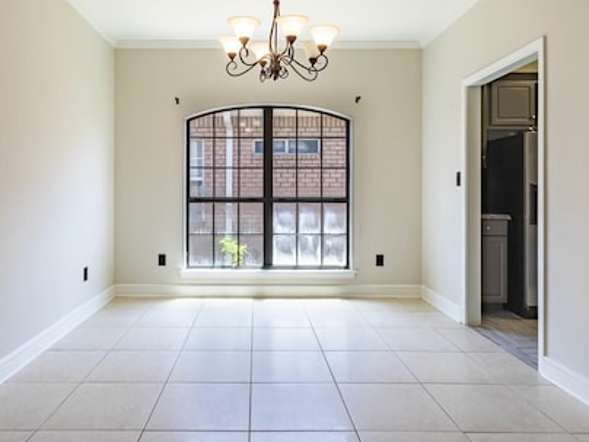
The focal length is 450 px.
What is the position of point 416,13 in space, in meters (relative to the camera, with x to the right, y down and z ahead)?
(0.99, -1.70, 3.63)

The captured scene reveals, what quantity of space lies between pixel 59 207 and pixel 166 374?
141 cm

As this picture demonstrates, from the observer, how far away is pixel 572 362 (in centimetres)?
251

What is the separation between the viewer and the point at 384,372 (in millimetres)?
2690

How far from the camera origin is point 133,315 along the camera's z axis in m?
3.67

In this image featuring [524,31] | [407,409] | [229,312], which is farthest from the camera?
[229,312]

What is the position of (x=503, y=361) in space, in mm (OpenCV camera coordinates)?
(1280, 856, 2965)

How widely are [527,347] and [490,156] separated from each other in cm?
184

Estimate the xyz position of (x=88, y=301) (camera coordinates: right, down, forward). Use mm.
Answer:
(-1716, 659, 3607)

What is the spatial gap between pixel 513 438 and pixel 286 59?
7.82 feet

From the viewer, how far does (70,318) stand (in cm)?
325

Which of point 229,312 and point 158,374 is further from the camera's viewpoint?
point 229,312

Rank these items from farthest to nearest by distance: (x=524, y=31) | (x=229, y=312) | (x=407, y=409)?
(x=229, y=312) > (x=524, y=31) > (x=407, y=409)

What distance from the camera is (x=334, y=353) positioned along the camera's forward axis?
296cm

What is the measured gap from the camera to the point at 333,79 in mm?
4353

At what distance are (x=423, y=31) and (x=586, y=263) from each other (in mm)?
2565

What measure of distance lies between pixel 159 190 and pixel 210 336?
1.69m

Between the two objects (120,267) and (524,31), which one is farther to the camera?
(120,267)

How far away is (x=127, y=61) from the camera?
162 inches

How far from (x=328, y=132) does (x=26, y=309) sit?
3.07 metres

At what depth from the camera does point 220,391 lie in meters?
2.36

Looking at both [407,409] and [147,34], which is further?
[147,34]

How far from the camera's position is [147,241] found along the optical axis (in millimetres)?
4287
